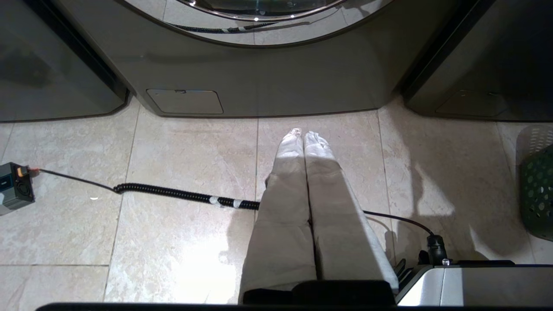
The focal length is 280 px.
Prompt: camera to point (524, 280) longer than camera to point (532, 141)?
[A] No
[B] Yes
Response: [A]

Prompt: Looking at this photo, what's the depth of the small box located at (15, 187)?
[A] 1882 millimetres
[B] 670 millimetres
[C] 400 millimetres
[D] 1123 millimetres
Response: [B]

Prompt: Please report the distance between the lens and point (433, 201).
[A] 697 millimetres
[B] 1532 millimetres
Response: [A]

